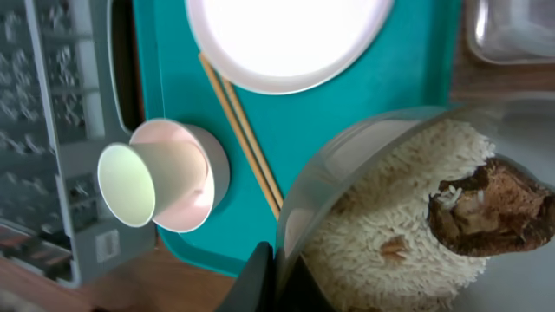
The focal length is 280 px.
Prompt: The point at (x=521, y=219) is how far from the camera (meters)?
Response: Around 0.097 m

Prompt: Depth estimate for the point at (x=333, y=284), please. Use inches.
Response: Around 4.0 in

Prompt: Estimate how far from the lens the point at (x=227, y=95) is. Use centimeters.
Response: Around 29.3 cm

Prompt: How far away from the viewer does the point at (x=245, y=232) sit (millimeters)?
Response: Around 321 mm

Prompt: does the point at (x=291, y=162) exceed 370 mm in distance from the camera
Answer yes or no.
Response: No

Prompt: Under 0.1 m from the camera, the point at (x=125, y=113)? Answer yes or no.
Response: No

